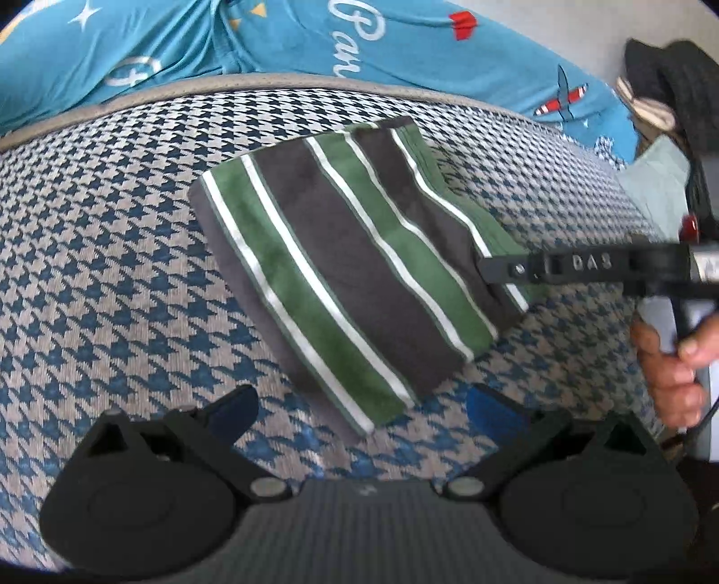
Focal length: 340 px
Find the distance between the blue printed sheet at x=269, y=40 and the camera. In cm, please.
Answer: 30.0 cm.
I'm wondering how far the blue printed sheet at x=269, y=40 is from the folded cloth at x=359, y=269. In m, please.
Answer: 0.339 m.
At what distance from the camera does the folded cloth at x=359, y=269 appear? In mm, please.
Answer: 210 mm.
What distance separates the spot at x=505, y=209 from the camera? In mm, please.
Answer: 324 mm.
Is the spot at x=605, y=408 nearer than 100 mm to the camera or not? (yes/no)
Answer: No.
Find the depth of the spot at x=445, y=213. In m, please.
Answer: 0.244 m.
